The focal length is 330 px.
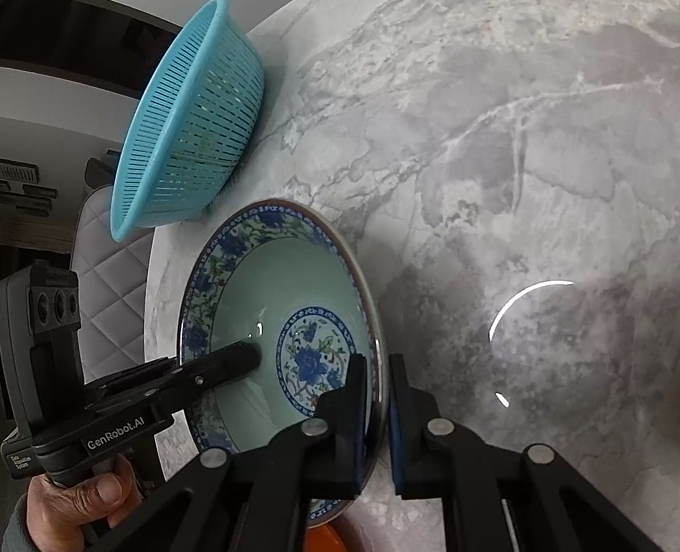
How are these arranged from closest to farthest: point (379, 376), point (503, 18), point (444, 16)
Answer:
point (379, 376), point (503, 18), point (444, 16)

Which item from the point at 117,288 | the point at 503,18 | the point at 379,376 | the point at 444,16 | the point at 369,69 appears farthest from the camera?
the point at 117,288

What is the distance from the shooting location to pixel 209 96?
0.194 metres

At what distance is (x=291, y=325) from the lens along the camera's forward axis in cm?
18.0

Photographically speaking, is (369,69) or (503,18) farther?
(369,69)

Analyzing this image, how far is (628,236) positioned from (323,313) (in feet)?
0.480

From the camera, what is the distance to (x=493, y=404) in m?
0.119

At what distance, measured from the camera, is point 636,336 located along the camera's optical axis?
0.083 meters

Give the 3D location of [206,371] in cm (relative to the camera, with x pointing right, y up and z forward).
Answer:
(-7.4, -5.1, 16.4)

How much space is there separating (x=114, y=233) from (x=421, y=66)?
0.295 metres

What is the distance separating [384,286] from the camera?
0.532 ft

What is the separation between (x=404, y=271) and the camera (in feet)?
0.509

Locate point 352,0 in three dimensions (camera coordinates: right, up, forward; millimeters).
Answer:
(3, 238, 211)

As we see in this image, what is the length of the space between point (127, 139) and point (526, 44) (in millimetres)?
426

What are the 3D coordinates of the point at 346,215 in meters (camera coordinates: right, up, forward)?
(0.004, 0.034, 0.184)

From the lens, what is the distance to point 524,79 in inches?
4.70

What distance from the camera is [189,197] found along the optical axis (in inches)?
9.80

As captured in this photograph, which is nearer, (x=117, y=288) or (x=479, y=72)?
(x=479, y=72)

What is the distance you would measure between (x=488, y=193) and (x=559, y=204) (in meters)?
0.032

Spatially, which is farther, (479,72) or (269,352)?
(269,352)

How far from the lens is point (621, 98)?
0.287 feet

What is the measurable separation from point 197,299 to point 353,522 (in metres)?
0.165

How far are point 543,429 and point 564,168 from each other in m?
0.109
